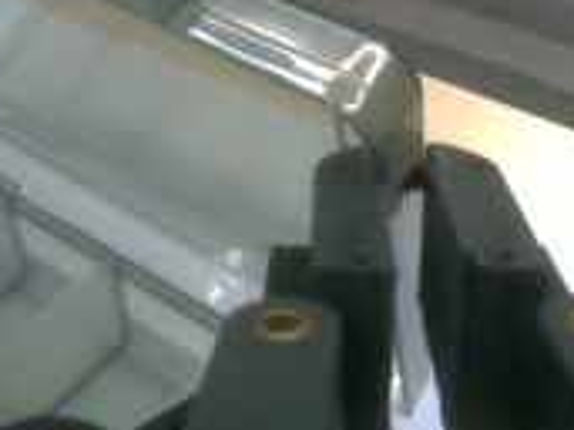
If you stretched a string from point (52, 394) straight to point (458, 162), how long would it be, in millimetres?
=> 170 mm
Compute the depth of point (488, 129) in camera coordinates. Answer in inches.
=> 14.8 in
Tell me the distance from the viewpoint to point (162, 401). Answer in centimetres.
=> 23.6 cm
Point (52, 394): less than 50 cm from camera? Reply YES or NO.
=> YES
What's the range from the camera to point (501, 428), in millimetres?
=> 80 mm
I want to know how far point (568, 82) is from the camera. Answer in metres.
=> 1.564 m
